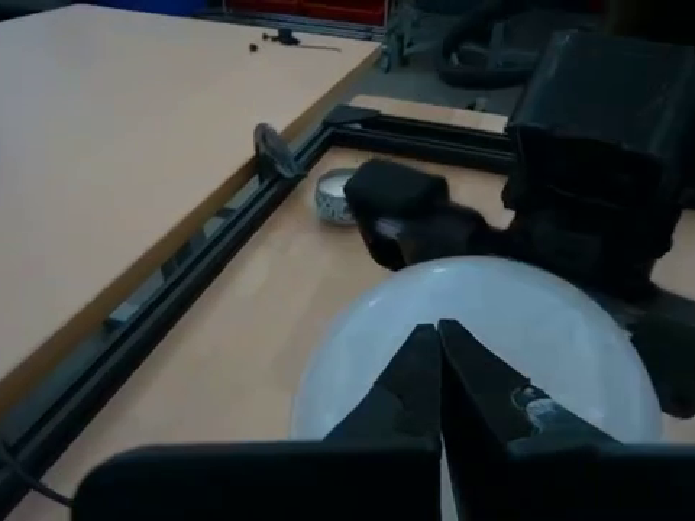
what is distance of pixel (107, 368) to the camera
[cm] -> 32.7cm
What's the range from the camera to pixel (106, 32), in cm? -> 104.9cm
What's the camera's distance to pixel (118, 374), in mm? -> 333mm
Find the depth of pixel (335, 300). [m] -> 0.397m
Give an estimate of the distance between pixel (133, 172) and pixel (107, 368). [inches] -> 10.9in
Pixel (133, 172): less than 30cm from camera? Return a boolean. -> false
